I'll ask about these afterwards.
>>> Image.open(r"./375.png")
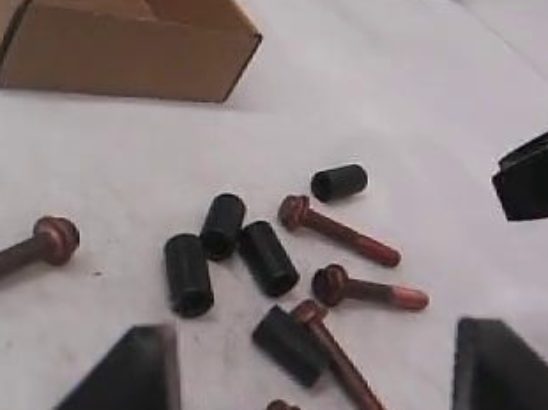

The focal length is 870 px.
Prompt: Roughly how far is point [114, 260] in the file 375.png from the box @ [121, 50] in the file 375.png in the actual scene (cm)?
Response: 12.4 cm

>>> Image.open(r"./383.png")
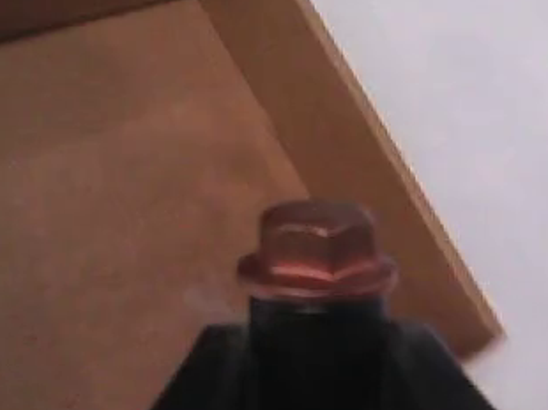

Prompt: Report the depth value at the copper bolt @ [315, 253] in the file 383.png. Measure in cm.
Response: 10.3 cm

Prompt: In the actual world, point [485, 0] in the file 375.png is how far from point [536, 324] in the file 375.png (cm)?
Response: 47.5 cm

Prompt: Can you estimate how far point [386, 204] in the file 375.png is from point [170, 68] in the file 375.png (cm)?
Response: 15.2 cm

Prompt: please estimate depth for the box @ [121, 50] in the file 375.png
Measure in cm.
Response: 43.7 cm

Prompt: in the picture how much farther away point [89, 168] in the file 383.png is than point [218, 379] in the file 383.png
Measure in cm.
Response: 13.1 cm

